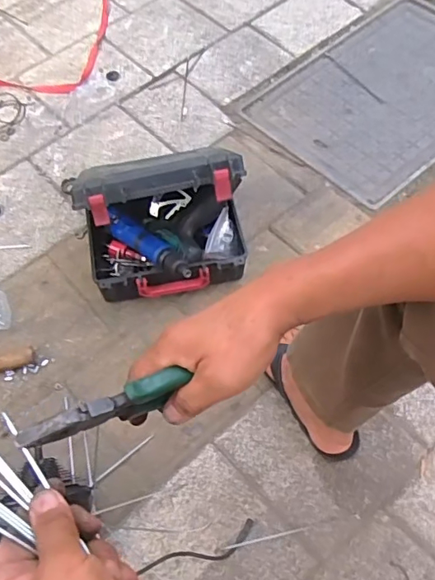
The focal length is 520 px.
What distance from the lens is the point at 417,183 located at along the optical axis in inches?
44.05

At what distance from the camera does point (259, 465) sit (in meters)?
0.81

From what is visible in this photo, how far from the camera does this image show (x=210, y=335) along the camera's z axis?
39.5cm

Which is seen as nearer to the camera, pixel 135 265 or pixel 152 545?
pixel 152 545

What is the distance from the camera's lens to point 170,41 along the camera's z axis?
132.1 cm

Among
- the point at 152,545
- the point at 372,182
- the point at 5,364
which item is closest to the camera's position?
the point at 152,545

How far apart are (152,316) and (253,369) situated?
1.897 ft

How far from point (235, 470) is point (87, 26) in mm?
1146

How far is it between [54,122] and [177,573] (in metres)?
0.97

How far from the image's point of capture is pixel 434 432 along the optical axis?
848mm

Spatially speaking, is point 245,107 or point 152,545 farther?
point 245,107

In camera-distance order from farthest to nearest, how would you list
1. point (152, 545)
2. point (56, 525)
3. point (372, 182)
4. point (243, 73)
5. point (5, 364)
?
1. point (243, 73)
2. point (372, 182)
3. point (5, 364)
4. point (152, 545)
5. point (56, 525)

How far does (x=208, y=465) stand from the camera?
812 mm

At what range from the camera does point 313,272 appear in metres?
0.40

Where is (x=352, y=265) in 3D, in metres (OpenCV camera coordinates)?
(0.099, -0.016, 0.391)

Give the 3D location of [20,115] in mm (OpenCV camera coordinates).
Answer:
(-452, -393, 1194)

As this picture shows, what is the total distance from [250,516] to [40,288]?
0.56m

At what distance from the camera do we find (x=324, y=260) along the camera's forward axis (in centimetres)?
40.3

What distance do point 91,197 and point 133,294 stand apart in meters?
0.20

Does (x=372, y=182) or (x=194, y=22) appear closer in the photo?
(x=372, y=182)

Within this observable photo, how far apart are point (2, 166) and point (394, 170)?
851 mm

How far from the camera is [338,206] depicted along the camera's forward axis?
3.565ft

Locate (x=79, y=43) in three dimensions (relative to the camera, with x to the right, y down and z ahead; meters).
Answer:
(-0.342, -0.600, 1.310)
